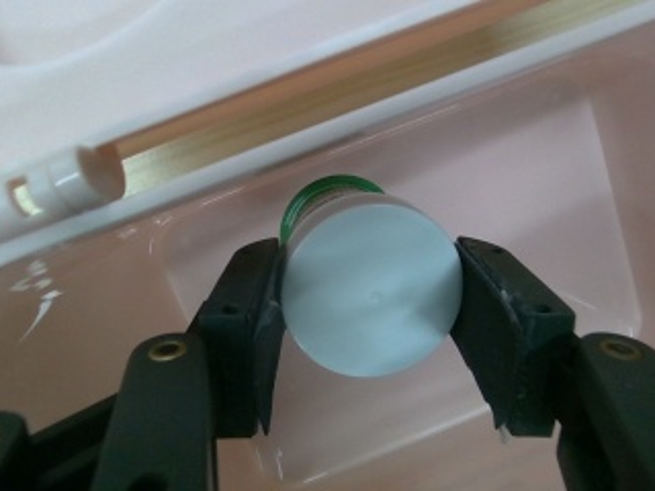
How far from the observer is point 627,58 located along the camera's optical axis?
0.583 ft

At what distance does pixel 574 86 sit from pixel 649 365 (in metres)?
0.168

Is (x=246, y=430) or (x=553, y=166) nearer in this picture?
(x=246, y=430)

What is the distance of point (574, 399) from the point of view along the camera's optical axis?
0.070 meters

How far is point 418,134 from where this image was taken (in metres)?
0.192

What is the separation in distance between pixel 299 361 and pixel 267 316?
0.425 ft

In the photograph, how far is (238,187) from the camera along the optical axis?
187 millimetres

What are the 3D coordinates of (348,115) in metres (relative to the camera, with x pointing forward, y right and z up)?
(0.068, 0.003, 0.020)

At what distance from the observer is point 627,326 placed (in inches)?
8.75

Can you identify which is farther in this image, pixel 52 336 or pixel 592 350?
pixel 52 336

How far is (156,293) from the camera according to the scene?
0.185 m

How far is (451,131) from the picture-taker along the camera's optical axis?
0.634 feet

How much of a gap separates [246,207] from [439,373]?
0.121 metres

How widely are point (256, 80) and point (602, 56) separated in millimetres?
179

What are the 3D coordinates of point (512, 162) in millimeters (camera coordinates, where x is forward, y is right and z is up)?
(199, 83, 37)

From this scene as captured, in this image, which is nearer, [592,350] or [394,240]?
[592,350]

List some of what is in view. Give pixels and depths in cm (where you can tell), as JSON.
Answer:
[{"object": "green cap", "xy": [326, 191]}, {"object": "small white bottle", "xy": [369, 285], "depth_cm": 9.3}, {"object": "hinge", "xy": [35, 193], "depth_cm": 6.1}]

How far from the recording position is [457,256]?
0.095 m
